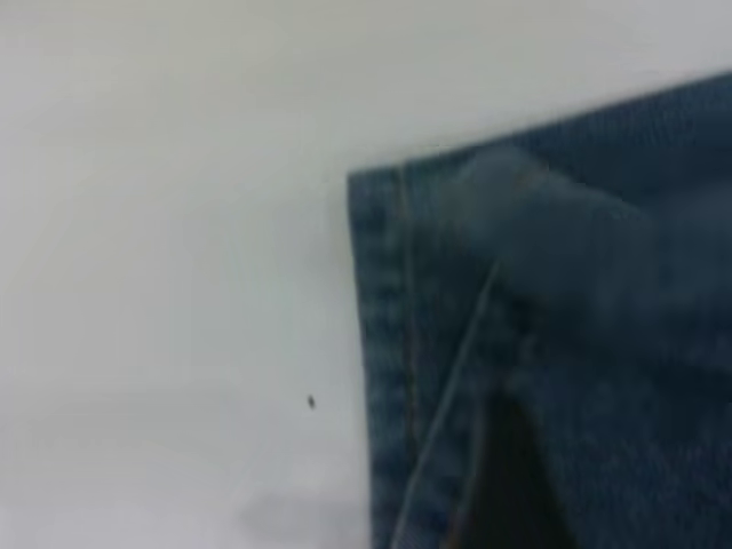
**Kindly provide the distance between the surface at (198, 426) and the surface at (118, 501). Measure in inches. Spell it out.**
one inch

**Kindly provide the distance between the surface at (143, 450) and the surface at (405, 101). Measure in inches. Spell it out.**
five inches

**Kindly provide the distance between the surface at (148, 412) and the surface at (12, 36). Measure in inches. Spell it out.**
five inches

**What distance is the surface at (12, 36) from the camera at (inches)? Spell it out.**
nine inches

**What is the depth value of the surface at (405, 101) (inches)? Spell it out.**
nine inches

